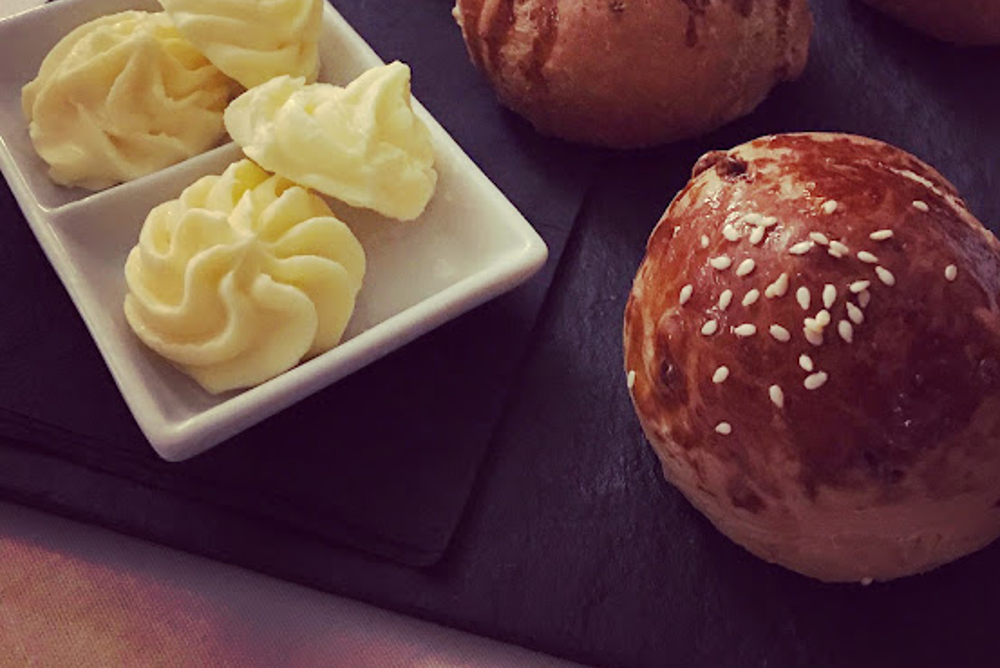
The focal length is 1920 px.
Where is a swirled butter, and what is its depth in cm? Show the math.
Pixel: (243, 277)
Opposite edges: (125, 312), (360, 245)
Apparent size = sqrt((360 - 125)**2 + (312 - 245)**2) = 244 px
Actual size ~ 3.9 cm
Depth = focal length * actual size / apparent size = 1920 * 3.9 / 244 = 30.7 cm
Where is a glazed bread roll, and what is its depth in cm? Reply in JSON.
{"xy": [845, 361], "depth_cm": 28.6}
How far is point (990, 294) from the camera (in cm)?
29.3
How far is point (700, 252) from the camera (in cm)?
30.4
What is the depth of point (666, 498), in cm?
31.0
